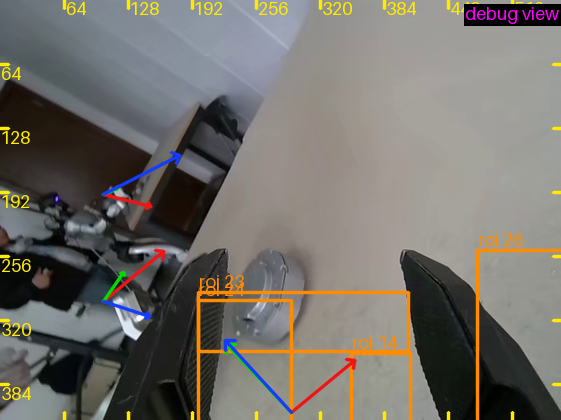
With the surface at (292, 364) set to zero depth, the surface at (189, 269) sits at -198mm.
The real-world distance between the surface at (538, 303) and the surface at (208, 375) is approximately 168mm.
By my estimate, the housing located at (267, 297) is 311mm from the camera.
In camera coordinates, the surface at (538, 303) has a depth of 167mm.
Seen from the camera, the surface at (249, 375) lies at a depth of 327mm.
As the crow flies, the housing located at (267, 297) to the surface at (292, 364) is 60mm.
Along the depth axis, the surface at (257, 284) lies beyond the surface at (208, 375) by 247mm.
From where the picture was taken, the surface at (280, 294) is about 308mm away.
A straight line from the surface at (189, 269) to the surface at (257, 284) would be 241mm long.
